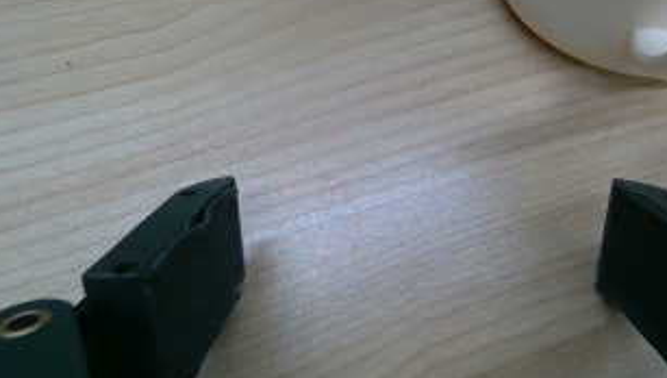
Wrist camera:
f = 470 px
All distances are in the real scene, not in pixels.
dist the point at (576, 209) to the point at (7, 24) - 16.8 cm
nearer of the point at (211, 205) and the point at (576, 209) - the point at (211, 205)
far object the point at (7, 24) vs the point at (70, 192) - the point at (7, 24)
